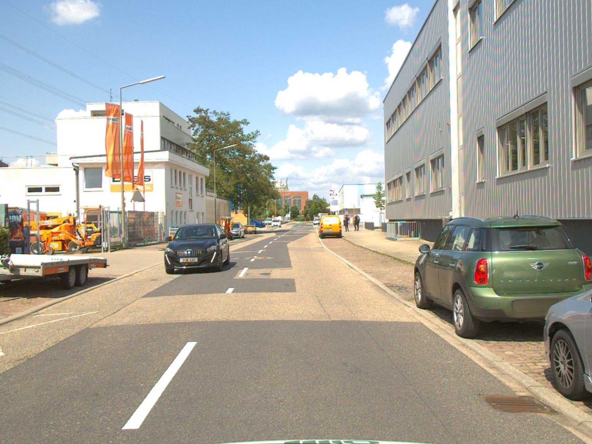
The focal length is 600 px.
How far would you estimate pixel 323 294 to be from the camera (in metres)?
12.5

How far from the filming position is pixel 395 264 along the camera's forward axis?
68.8 ft

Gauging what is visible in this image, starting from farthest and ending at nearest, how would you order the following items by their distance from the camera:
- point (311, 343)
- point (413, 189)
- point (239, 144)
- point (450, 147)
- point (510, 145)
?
point (239, 144) → point (413, 189) → point (450, 147) → point (510, 145) → point (311, 343)

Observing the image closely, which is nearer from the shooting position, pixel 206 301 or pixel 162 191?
pixel 206 301

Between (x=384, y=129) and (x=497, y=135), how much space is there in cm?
3134

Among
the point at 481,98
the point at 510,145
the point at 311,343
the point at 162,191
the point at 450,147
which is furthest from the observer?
the point at 162,191

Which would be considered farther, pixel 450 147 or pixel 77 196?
pixel 77 196

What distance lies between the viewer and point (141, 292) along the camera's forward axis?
1342cm

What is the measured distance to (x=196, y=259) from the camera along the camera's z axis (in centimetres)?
1829

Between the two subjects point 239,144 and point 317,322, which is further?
point 239,144

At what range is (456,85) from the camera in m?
25.6

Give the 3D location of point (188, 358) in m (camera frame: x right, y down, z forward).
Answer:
(-1.19, 1.43, 6.58)

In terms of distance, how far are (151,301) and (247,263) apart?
973 cm

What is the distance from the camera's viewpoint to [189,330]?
8.33 metres

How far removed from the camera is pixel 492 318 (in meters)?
7.64

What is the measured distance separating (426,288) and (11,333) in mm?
6640

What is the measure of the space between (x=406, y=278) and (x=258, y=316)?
23.3 ft

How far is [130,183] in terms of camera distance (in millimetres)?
37664

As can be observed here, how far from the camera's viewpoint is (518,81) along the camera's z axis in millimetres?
17394

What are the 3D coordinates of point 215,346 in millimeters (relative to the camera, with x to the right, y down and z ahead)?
(-967, 1431, 7218)

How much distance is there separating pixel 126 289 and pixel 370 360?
936 cm

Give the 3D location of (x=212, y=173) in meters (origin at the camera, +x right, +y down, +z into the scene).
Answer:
(-9.31, -5.17, 66.81)

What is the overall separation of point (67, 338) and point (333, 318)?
3911 millimetres
